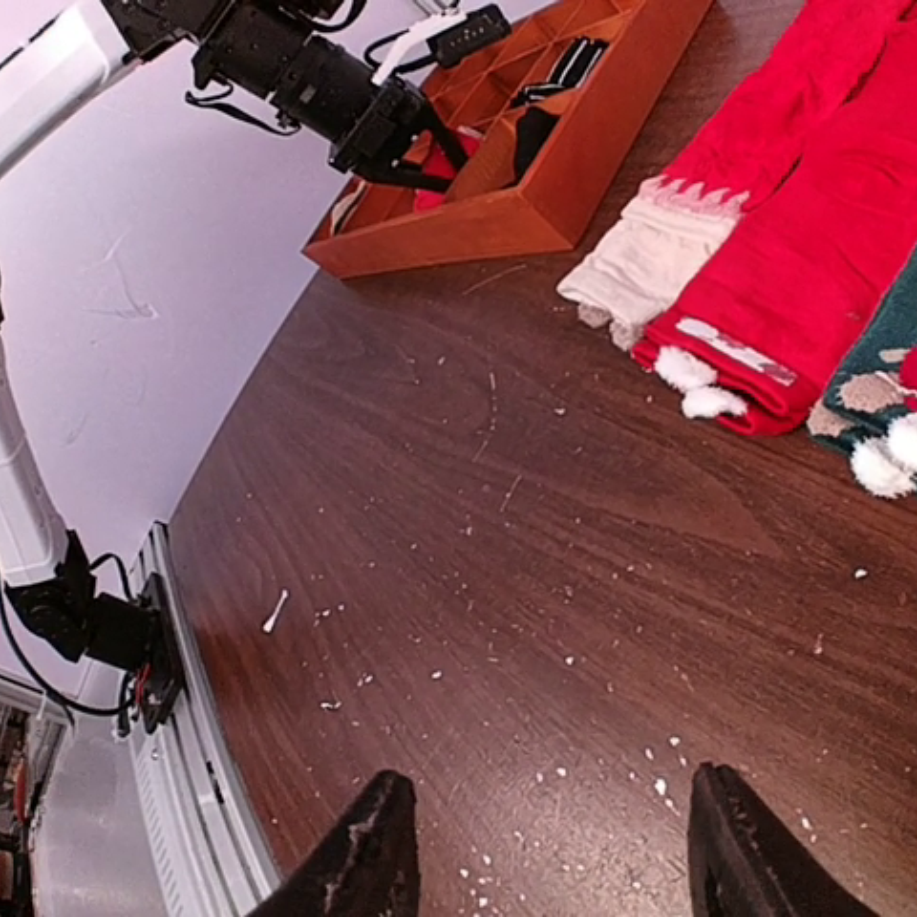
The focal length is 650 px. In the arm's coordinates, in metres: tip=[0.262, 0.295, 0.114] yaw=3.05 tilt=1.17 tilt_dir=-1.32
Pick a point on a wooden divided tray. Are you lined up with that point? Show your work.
Wooden divided tray: pixel (488, 218)
Where the gripper would land if it went straight down: (782, 812)
Offset right in the picture: about -0.092 m
Offset up in the picture: about 0.326 m
Picture right, in the arm's axes = (cos(yaw), sin(yaw)) = (cos(3.05), sin(3.05)) = (-0.996, 0.091)
Picture up, in the arm's axes = (-sin(yaw), cos(yaw)) = (-0.091, -0.996)
Move = offset right * picture right + offset up * picture up = -0.092 * (-0.996, 0.091) + 0.326 * (-0.091, -0.996) = (0.062, -0.333) m
Goal = tip + move = (0.262, 0.295) + (0.062, -0.333) = (0.324, -0.038) m
Length of the move = sqrt(0.062^2 + (-0.333)^2) = 0.339 m
Lined up (within 0.02 m)? 0.339 >= 0.02, so no
